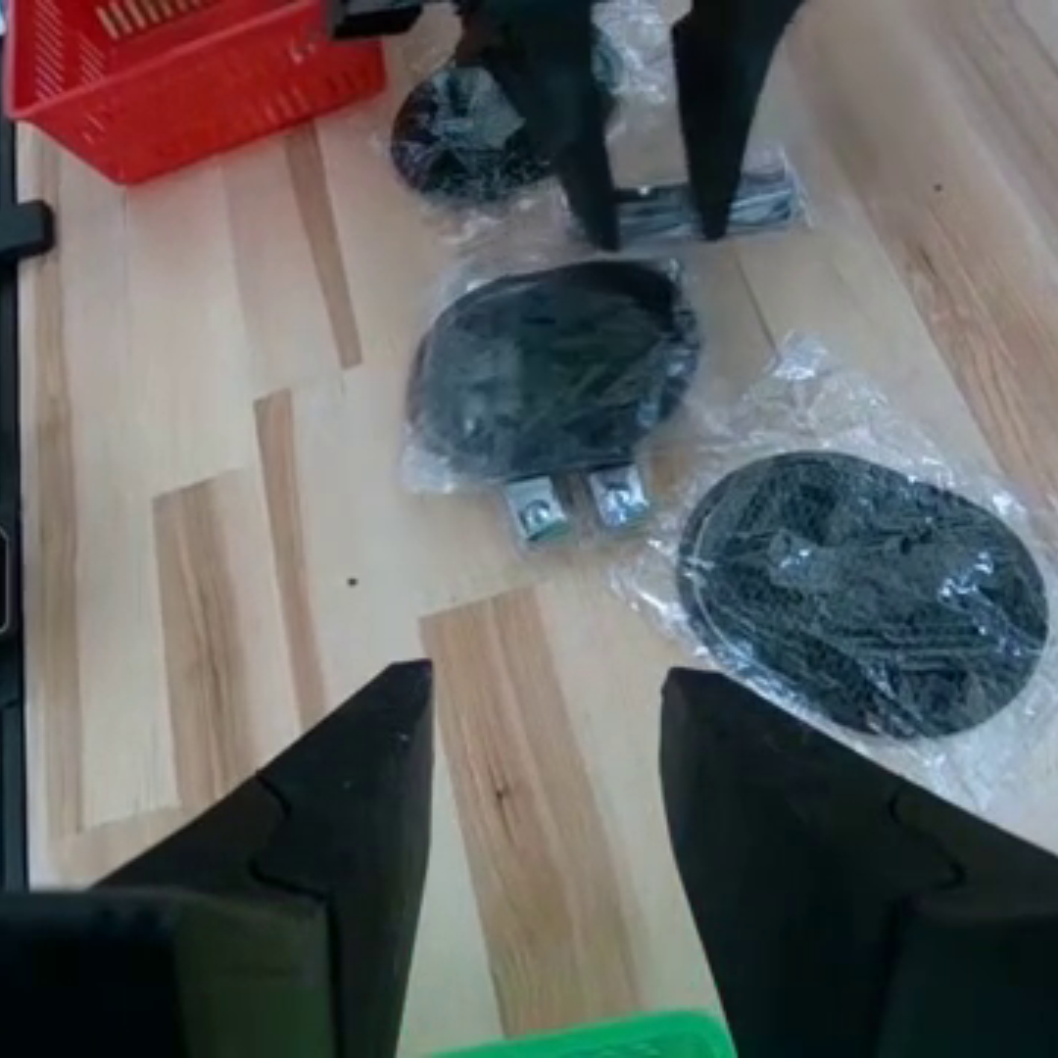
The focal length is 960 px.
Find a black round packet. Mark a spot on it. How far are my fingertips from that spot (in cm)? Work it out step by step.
Where the fingertips would meet: pixel (551, 696), depth ≈ 10.9 cm
Black round packet: pixel (856, 577), depth ≈ 26.9 cm
Forward = object depth - fingertip depth = 26.9 - 10.9 = 16.0 cm
Right of the fingertips ≈ 10.2 cm
Down from the fingertips ≈ -0.6 cm
Total distance = sqrt(forward^2 + right^2 + down^2) = sqrt(16.0^2 + 10.2^2 + (-0.6)^2) = 19.0 cm
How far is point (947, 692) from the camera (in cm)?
25.2
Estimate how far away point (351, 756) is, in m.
0.079
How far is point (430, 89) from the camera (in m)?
0.383
